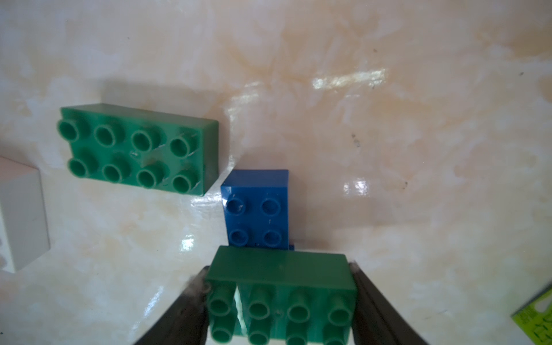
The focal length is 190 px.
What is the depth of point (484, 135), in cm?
9.2
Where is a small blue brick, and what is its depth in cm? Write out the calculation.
Location: (254, 191)
Opposite edges: (223, 210), (287, 208)
Size in the image = √((287 − 223)² + (210 − 208)²) = 64 px
Physical size ≈ 3.1 cm
Depth = focal length × physical size / size in the image = 190 × 3.1 / 64 = 9.2 cm
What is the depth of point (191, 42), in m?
0.089
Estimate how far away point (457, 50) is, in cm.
8.2
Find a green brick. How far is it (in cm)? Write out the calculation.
Location: (294, 300)
Opposite edges: (209, 293), (355, 303)
Size in the image = √((355 − 209)² + (303 − 293)²) = 146 px
Physical size ≈ 6.0 cm
Depth = focal length × physical size / size in the image = 190 × 6.0 / 146 = 7.8 cm
